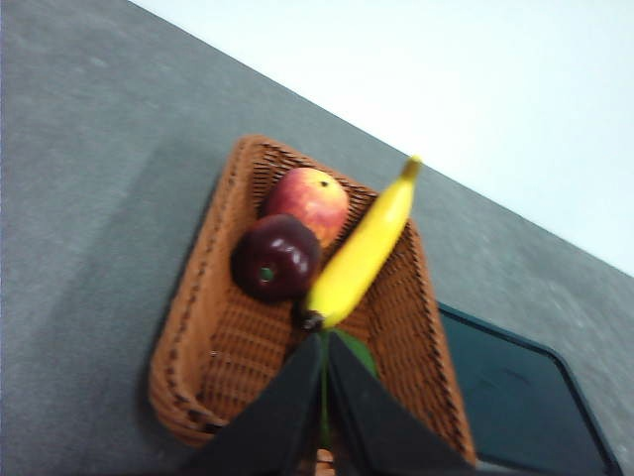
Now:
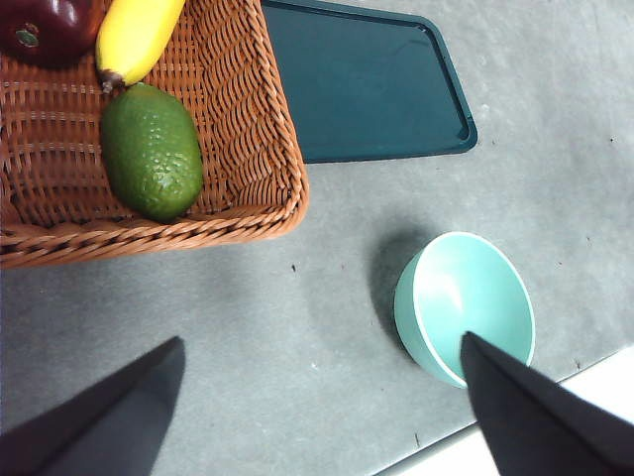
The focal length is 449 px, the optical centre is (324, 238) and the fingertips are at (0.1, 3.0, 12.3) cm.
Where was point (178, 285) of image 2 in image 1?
out of view
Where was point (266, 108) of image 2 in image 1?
[436, 378]
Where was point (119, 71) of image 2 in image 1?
[323, 314]
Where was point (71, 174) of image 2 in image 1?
[252, 391]
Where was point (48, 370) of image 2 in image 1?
out of view
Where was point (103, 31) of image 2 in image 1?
[318, 282]
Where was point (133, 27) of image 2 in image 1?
[340, 286]
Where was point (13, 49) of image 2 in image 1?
[246, 280]
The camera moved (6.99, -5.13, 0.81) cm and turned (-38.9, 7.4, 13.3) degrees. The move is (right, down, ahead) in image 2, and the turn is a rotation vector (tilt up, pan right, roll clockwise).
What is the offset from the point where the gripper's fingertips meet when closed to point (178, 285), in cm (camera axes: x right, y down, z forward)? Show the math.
Same point in image 1: out of view, so can't triangulate
Depth ≈ 29.4 cm
Right of the camera = (x - centre x) · depth / focal length = (178 - 324) · 29.4 / 449 = -9.6 cm
Down from the camera = (y - centre y) · depth / focal length = (285 - 238) · 29.4 / 449 = 3.1 cm
Offset = (right, down, depth) - fingertips = (-9.6, 3.1, 29.4) - (0.1, 3.0, 12.3) = (-9.7, 0.1, 17.1) cm
If I closed now, would that point be between the fingertips? no
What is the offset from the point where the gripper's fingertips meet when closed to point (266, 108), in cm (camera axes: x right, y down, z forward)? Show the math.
Same point in image 1: (436, 378)
Lens distortion: small
Without the rotation = (436, 378) rotated by (38.9, -7.4, -13.3) degrees = (370, 39)
Parallax in x = 370 - 266 = 104 px
Pixels from centre = 370 - 324 = 46 px
Depth = (focal length · move right - pixels from centre · move ahead) / parallax = (449 · 6.99 - 46 · 0.81) / 104 = (3138.51 - 37.26) / 104 = 3101.25 / 104 = 29.8 cm
Right of the camera = (x - centre x) · depth / focal length = (266 - 324) · 29.8 / 449 = -3.8 cm
Down from the camera = (y - centre y) · depth / focal length = (108 - 238) · 29.8 / 449 = -8.6 cm
Offset = (right, down, depth) - fingertips = (-3.8, -8.6, 29.8) - (0.1, 3.0, 12.3) = (-3.9, -11.6, 17.5) cm
If I closed now, would that point be between the fingertips? no
